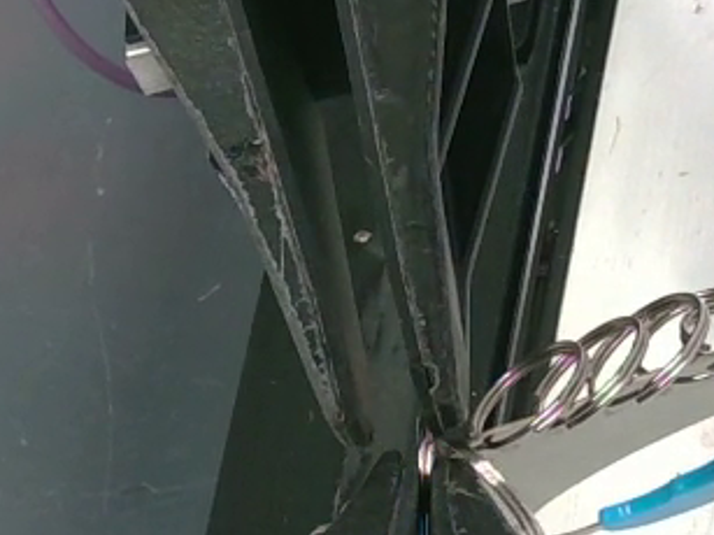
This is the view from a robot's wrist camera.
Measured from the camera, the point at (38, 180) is 586 millimeters away.
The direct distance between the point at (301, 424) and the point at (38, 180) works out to 263 millimeters.
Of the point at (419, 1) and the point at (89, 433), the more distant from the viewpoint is the point at (89, 433).
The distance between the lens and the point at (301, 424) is 426 millimeters.
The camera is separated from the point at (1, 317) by 567 millimeters.
